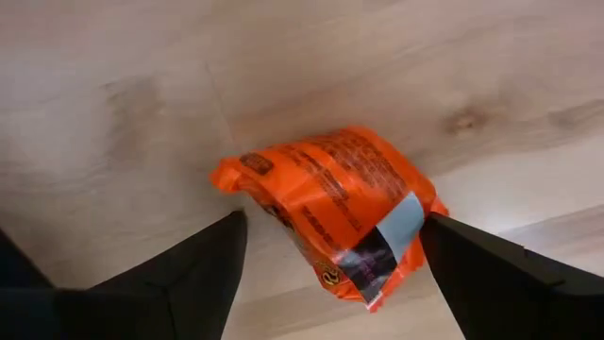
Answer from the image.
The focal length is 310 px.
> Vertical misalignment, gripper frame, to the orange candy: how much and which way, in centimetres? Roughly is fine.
up 2
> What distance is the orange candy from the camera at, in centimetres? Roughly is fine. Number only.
8
